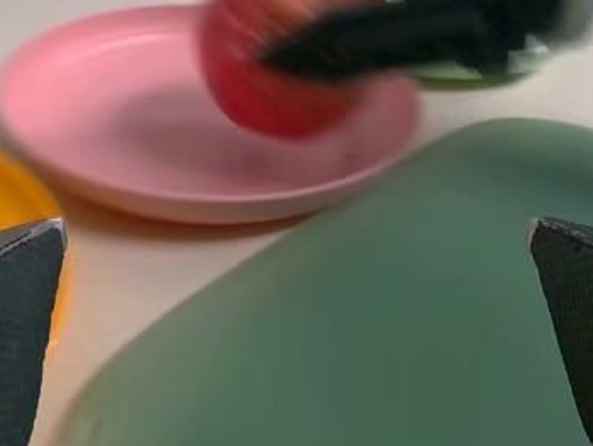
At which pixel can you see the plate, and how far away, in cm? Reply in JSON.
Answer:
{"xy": [119, 122], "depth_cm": 30.2}

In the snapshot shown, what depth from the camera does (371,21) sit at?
0.716 feet

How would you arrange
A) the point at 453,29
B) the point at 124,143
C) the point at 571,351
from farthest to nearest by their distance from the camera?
the point at 124,143 → the point at 453,29 → the point at 571,351

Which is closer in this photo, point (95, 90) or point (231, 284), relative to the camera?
point (231, 284)

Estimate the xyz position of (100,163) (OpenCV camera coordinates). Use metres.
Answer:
(-0.082, -0.025, 0.274)

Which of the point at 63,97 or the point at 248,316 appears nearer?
the point at 248,316

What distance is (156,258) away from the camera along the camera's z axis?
238mm

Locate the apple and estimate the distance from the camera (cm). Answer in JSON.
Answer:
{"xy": [275, 39], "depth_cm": 23.0}

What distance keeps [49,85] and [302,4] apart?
0.15 m

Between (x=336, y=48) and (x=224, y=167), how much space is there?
0.265 ft

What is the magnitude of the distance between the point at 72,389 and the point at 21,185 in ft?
0.26

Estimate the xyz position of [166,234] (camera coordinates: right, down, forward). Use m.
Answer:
(-0.049, 0.004, 0.249)

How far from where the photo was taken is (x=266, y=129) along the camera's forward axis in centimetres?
26.0

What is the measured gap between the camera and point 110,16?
35.7cm

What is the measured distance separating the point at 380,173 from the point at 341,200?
0.061 feet

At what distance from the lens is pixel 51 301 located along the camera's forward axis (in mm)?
94

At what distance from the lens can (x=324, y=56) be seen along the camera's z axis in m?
0.23

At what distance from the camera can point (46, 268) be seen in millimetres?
92

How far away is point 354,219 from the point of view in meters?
0.26
